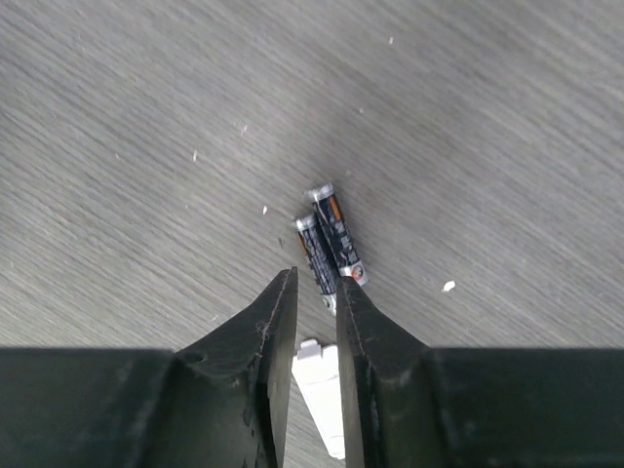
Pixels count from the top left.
Depth reading at the point at (96,221)? Roughly is fine. Answer in a sentence.
Answer: The point at (96,221) appears at a camera distance of 0.18m.
I need the actual distance from the point at (324,380) to the point at (141,97), not the on-screen one. Roughly is fine. Answer in a sentence.
Answer: From the point at (324,380) to the point at (141,97) it is 0.14m.
what is distance of the point at (155,163) to the camera
Roughly is fine. Answer in a sentence.
Answer: The point at (155,163) has a depth from the camera of 0.17m.
How far does the point at (336,388) lie from the point of view of this shot? Roughly is fine. Answer in a sentence.
Answer: The z-distance from the camera to the point at (336,388) is 0.19m.
Is the point at (141,97) at less than 0.4m from the camera?
Answer: yes
what's the real distance the point at (532,295) to the point at (155,163)
Roughly is fine. Answer in a sentence.
Answer: From the point at (532,295) to the point at (155,163) it is 0.16m.
Depth check: which is nearer the camera, the point at (324,380) or the point at (569,173)? Answer in a sentence.
Answer: Looking at the point at (324,380) and the point at (569,173), what sits nearer the lens is the point at (569,173).
